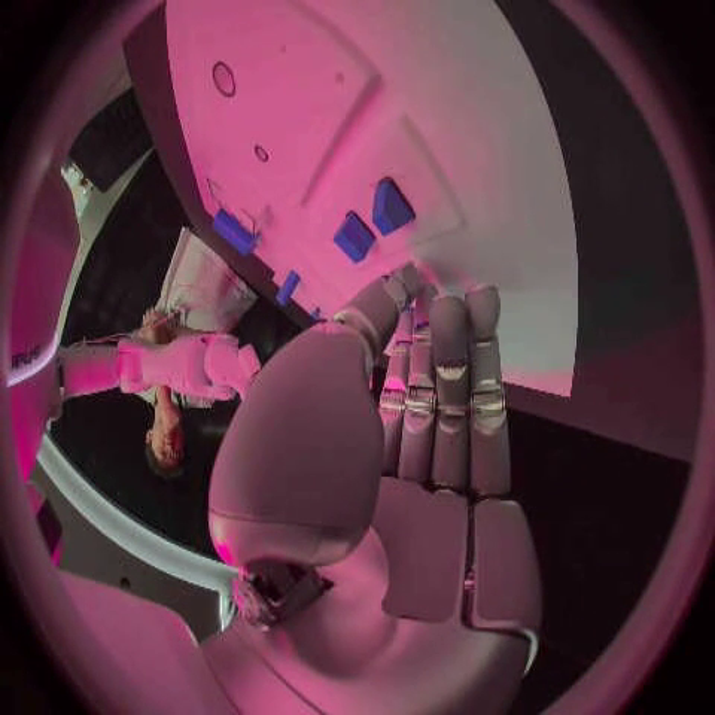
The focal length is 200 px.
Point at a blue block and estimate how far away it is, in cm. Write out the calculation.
Location: (391, 209)
Endpoints: (375, 189), (400, 226)
Span in the image = sqrt((400 - 375)^2 + (226 - 189)^2) = 45 px
Physical span: about 2.0 cm
Distance = focal length * physical span / span in the image = 200 * 2.0 / 45 = 8.9 cm
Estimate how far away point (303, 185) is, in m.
0.117
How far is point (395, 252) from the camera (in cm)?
12.6
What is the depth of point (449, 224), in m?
0.087
